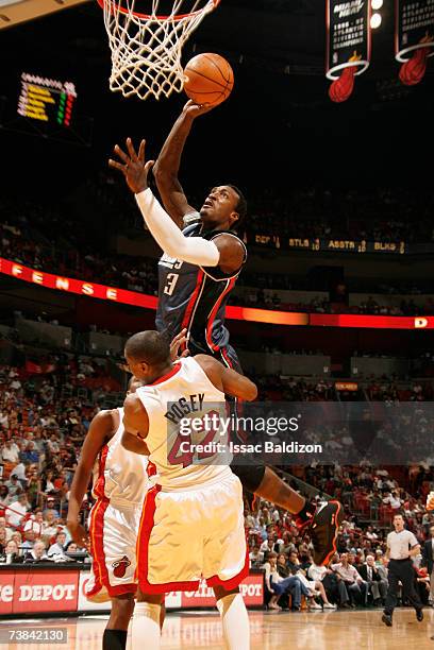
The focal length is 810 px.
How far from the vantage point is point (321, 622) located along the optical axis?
416 inches

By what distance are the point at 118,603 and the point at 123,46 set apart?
3.44 meters

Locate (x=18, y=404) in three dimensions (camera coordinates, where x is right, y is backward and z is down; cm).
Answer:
(-406, -1658, 162)

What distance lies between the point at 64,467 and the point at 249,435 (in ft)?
15.4

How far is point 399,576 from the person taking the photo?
1130 centimetres

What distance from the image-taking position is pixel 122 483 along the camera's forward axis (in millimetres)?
4836

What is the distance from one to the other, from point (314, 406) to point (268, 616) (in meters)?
12.5

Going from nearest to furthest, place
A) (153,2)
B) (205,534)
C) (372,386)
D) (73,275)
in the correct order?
(205,534) < (153,2) < (73,275) < (372,386)

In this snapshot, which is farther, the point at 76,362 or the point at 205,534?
the point at 76,362

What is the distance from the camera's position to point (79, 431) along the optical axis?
56.0 feet

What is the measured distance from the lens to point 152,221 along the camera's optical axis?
386 cm

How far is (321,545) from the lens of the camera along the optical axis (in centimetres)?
426

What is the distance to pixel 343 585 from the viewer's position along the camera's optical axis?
43.3 feet

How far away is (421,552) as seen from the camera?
41.9 ft

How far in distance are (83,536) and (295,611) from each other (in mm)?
8704

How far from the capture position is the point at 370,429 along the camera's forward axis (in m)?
23.2

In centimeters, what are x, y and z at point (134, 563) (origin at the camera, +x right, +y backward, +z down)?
(-47, -461, 136)

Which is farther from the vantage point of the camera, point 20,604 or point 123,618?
point 20,604

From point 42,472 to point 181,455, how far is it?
1090 centimetres

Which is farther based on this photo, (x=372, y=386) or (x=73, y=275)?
(x=372, y=386)

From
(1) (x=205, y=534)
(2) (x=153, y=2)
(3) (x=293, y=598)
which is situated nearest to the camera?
(1) (x=205, y=534)

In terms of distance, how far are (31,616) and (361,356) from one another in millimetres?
18069

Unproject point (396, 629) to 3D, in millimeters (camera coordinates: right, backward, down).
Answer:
(2274, -10289, 3866)
